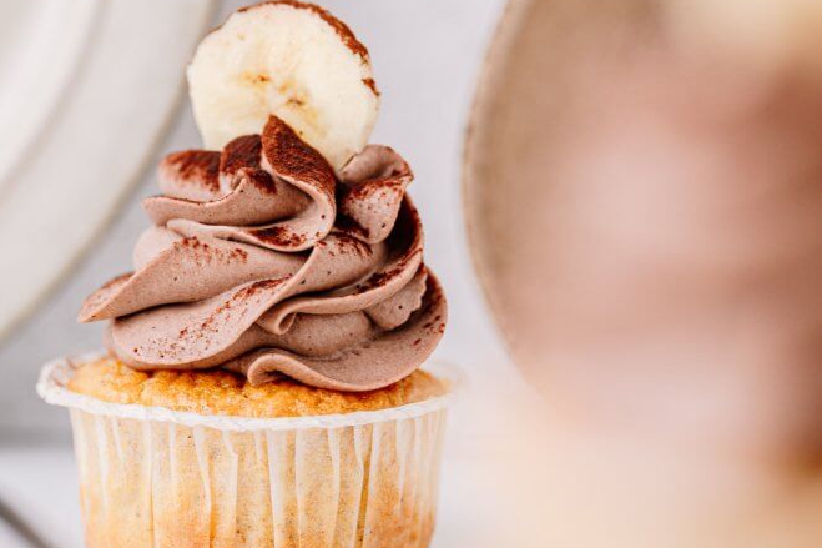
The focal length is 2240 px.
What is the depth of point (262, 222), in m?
0.384
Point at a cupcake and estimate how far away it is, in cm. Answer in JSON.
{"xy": [265, 336], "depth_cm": 37.7}
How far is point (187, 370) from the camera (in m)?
0.381
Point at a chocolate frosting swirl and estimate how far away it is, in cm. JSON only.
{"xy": [277, 267], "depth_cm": 37.8}
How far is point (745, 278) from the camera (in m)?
0.280
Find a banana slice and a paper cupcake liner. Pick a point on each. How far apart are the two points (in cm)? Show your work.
Banana slice: at (285, 79), depth: about 39.3 cm
Paper cupcake liner: at (253, 492), depth: about 37.5 cm
Gap in the image plane: about 7.0 cm
Depth gap = 39.3 - 37.5 = 1.8 cm
Total distance = sqrt(gap in the image plane^2 + depth gap^2) = sqrt(7.0^2 + 1.8^2) = 7.2 cm
